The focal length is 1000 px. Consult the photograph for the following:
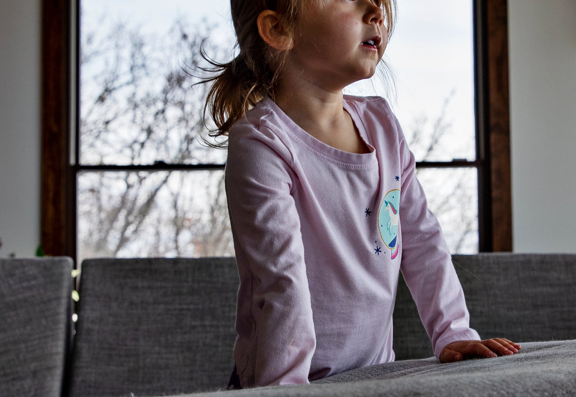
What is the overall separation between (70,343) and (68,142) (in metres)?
3.06

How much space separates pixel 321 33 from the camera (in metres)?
1.49

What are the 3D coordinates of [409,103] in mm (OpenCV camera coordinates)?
(571, -448, 4723)

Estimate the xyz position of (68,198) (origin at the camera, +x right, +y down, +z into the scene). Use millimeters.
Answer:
(-1007, 1, 4643)

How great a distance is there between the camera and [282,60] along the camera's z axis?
155cm

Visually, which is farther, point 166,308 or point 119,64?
point 119,64

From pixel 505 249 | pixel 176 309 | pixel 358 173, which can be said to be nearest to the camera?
pixel 358 173

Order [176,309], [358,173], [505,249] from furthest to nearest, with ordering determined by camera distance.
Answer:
[505,249] > [176,309] > [358,173]

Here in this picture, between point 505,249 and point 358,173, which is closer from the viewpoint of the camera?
point 358,173

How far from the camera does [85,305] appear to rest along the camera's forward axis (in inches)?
68.1

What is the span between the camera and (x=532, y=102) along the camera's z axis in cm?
462

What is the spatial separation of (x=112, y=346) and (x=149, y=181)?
305 centimetres

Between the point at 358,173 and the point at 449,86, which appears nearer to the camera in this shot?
the point at 358,173

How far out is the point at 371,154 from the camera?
1470 millimetres

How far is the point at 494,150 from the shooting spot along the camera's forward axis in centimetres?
458

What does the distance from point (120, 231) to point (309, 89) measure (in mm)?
3280

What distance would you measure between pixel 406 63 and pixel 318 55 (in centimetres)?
333

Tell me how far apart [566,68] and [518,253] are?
2.96m

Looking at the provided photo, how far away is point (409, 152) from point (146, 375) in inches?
22.4

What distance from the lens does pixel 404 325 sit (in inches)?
66.9

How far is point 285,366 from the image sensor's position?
47.8 inches

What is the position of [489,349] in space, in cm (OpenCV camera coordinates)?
(24, 18, 116)

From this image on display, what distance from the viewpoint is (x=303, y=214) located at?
139cm
